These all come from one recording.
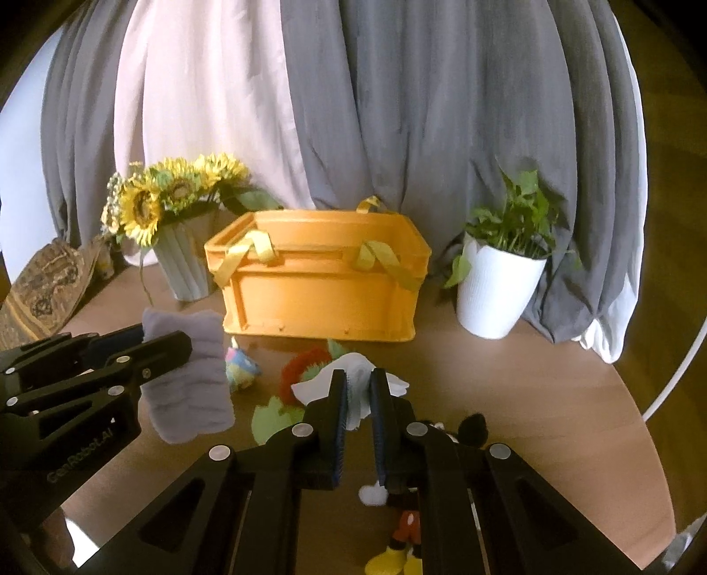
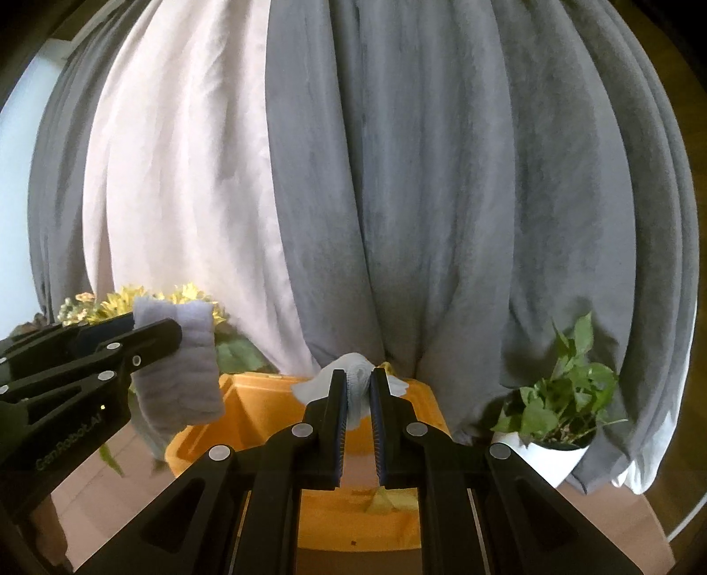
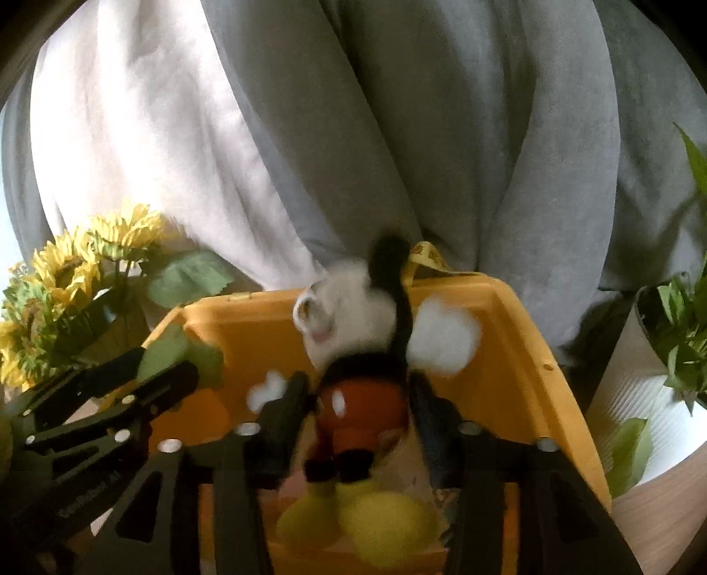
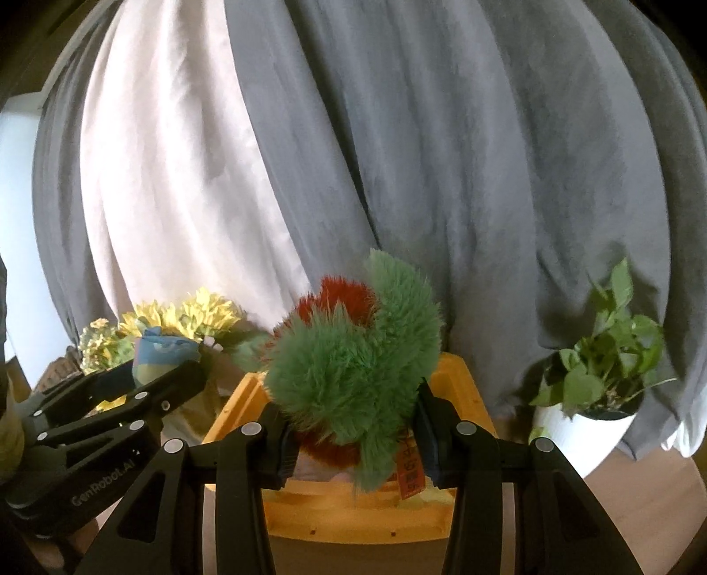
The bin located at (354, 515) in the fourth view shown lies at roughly 23.6 cm from the camera.
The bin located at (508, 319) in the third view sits 15.4 cm from the camera.
